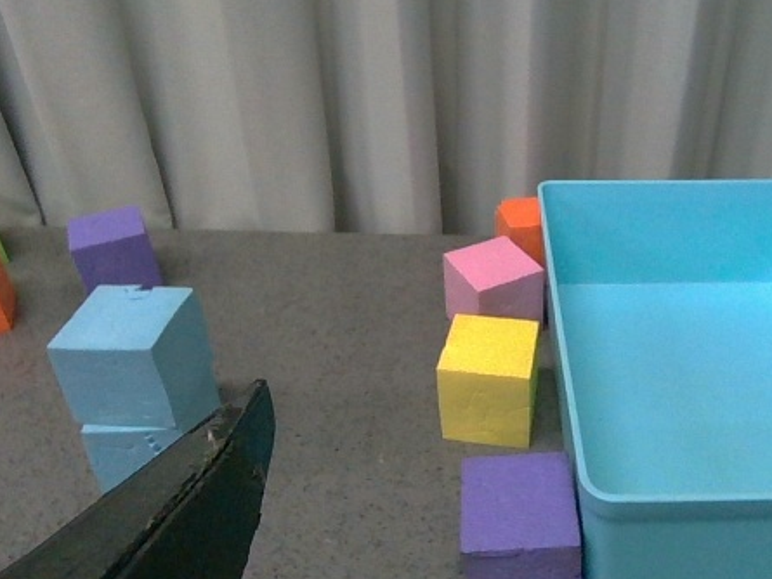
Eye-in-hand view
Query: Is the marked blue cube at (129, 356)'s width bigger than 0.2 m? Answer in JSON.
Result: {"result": false}
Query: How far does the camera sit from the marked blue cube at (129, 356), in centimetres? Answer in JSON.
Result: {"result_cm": 37.3}
